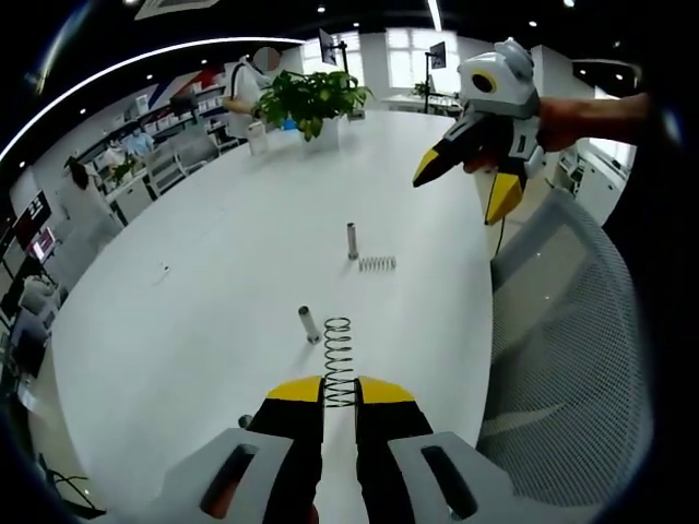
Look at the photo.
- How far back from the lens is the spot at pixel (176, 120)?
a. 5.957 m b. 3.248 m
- b. 3.248 m
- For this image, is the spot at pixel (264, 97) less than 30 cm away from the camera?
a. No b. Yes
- a. No
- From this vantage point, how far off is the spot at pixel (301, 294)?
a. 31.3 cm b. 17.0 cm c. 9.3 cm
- a. 31.3 cm
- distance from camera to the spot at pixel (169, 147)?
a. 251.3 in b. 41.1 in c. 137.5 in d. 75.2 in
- d. 75.2 in
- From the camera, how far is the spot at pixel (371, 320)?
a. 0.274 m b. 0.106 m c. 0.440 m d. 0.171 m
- a. 0.274 m
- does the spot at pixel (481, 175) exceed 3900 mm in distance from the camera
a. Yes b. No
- b. No
